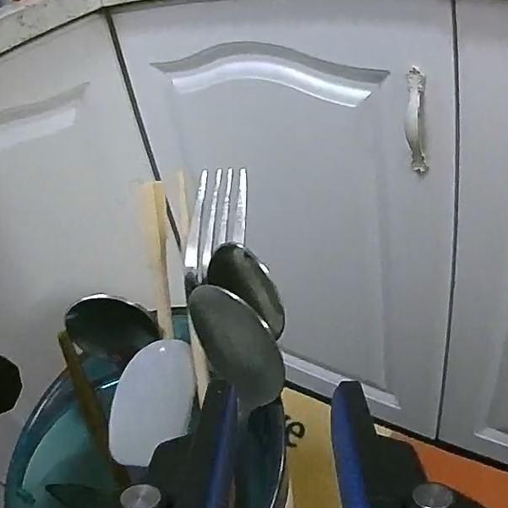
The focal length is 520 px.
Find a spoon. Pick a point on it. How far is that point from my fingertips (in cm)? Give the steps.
Where the fingertips would meet: pixel (278, 409), depth ≈ 12.9 cm
Spoon: pixel (234, 266), depth ≈ 16.1 cm
Ahead = object depth − fingertip depth = 16.1 − 12.9 = 3.2 cm
Right of the fingertips ≈ -1.3 cm
Down from the fingertips ≈ -3.6 cm
Distance = √(ahead² + right² + down²) = √(3.2² + (-1.3)² + (-3.6)²) = 5.0 cm
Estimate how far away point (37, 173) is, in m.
0.601
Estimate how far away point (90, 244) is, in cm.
70.5
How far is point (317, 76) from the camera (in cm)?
50.4
